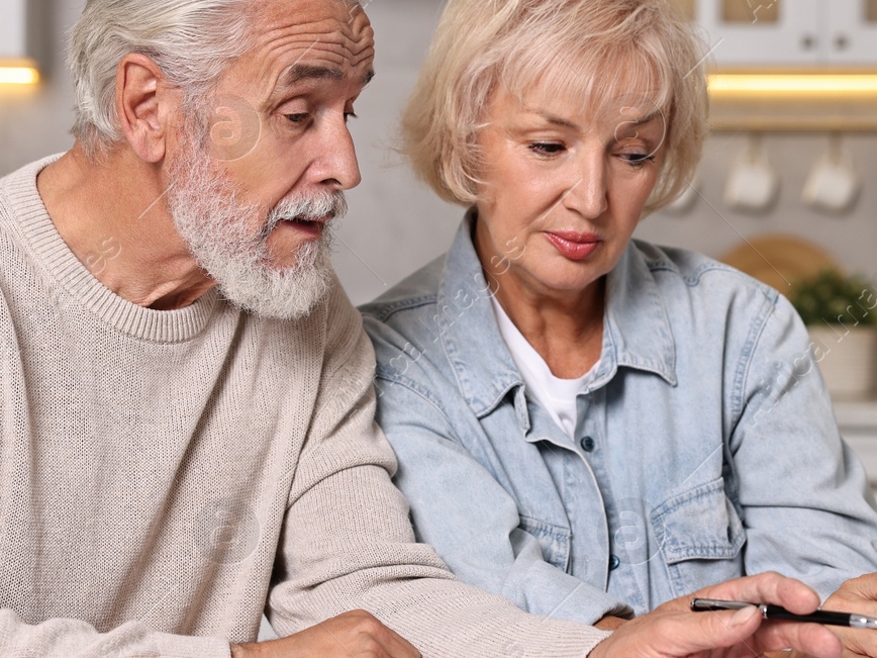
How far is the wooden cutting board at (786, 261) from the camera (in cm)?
367.8
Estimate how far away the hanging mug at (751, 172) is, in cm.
371.1
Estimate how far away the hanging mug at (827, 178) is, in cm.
372.1
